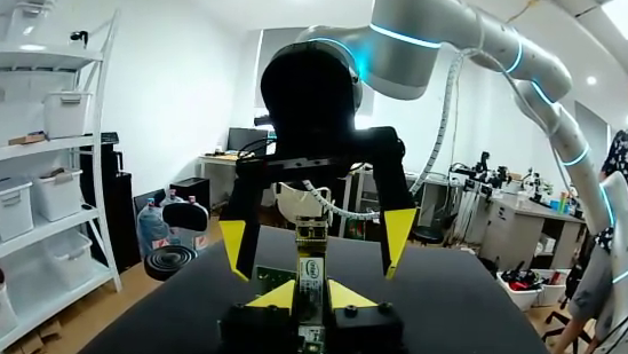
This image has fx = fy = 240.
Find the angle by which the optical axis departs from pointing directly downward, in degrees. 81 degrees
